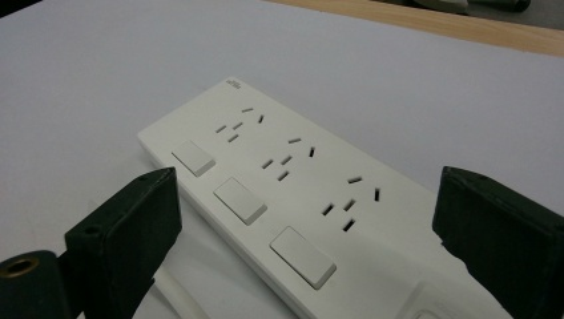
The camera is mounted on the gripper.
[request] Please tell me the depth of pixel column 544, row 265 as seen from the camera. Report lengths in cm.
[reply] around 6.0 cm
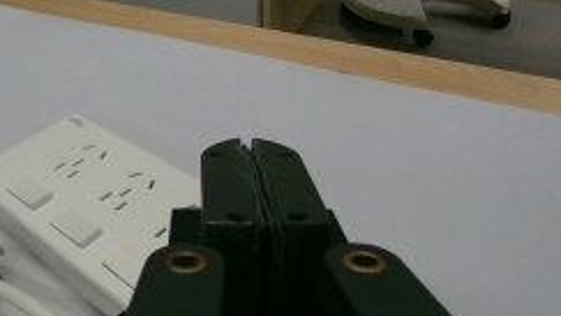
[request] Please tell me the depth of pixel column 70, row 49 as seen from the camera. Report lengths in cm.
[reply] around 46.1 cm
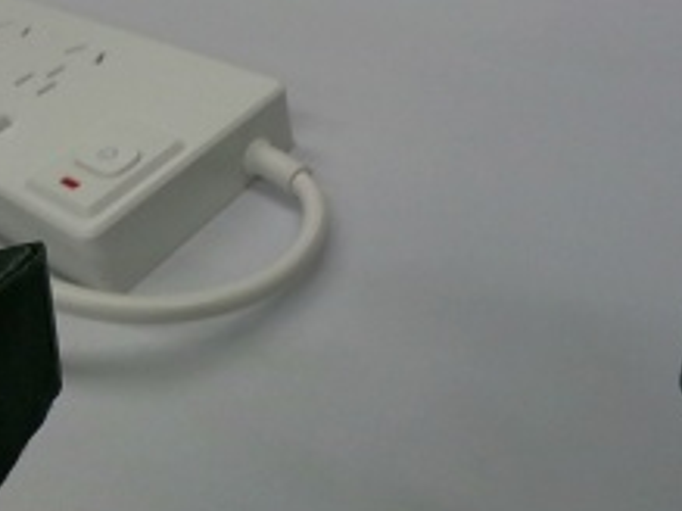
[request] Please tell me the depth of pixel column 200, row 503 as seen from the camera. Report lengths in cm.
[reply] around 14.6 cm
